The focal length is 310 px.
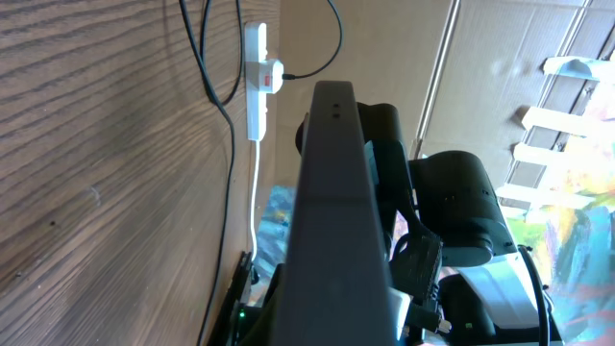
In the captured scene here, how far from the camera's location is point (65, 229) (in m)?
0.175

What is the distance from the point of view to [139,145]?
23.8cm

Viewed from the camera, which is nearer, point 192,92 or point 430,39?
point 192,92

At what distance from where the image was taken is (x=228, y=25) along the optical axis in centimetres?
41.2

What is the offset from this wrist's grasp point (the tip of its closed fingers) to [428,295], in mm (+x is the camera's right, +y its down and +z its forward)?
(54, 20, 42)

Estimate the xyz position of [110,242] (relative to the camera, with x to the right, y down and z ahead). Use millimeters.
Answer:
(-138, 48, 215)

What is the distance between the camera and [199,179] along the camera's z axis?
369 millimetres

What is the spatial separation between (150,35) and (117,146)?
92 mm

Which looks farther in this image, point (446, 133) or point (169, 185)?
point (446, 133)

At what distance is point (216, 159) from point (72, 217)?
0.808 ft

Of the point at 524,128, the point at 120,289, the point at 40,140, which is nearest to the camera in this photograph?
the point at 40,140

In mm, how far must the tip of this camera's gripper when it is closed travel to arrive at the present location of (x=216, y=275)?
422

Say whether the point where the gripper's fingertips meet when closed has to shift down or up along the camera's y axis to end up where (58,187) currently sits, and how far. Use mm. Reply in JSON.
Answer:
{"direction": "up", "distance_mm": 26}

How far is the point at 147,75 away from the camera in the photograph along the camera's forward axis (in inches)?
9.41

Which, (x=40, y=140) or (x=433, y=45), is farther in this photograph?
(x=433, y=45)

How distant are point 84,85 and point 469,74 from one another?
909 millimetres

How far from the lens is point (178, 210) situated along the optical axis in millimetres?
318

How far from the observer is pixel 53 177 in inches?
6.41

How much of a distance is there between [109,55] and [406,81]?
80.2cm

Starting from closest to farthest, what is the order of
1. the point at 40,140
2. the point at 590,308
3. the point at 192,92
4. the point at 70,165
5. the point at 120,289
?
the point at 40,140 → the point at 70,165 → the point at 120,289 → the point at 192,92 → the point at 590,308

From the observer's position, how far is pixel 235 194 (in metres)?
0.546

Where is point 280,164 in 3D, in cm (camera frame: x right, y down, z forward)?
(-9.2, -2.8, 101.7)

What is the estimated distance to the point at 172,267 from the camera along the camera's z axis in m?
0.319

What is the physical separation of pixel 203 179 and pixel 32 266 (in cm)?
22.8

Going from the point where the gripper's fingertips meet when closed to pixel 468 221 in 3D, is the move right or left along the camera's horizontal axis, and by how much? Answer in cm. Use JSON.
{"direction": "right", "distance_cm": 11.1}

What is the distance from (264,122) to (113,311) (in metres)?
0.433

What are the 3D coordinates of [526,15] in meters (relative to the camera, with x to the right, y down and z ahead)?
(0.550, -0.398, 0.780)
